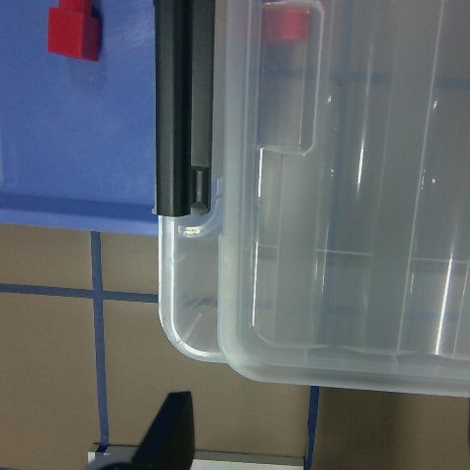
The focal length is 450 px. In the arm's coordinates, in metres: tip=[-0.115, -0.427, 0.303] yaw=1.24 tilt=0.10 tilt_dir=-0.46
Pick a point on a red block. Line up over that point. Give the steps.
Red block: at (71, 28)
Where the gripper would land: (311, 228)
Gap right in the image ≈ -0.206 m
Gap up in the image ≈ 0.189 m
Image right, in the arm's axes = (cos(yaw), sin(yaw)) = (cos(1.24), sin(1.24)) = (0.325, 0.946)
Image up, in the arm's axes = (-sin(yaw), cos(yaw)) = (-0.946, 0.325)
Move = gap right × image right + gap up × image up = -0.206 × (0.325, 0.946) + 0.189 × (-0.946, 0.325) = (-0.246, -0.133) m
Target = tip + move = (-0.115, -0.427) + (-0.246, -0.133) = (-0.361, -0.560) m
Distance to move = √((-0.246)² + (-0.133)²) = 0.280 m
Lined up before moving (within 0.02 m)? 0.280 ≥ 0.02, so no
